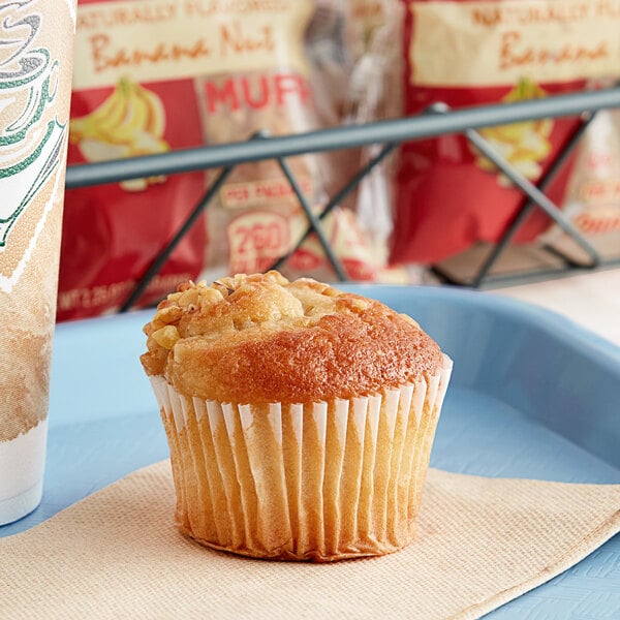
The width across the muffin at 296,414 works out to 71 mm.
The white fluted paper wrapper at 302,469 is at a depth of 362 mm.
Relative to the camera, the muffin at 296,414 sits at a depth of 355 mm.
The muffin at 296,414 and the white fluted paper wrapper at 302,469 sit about 14 mm from each other.
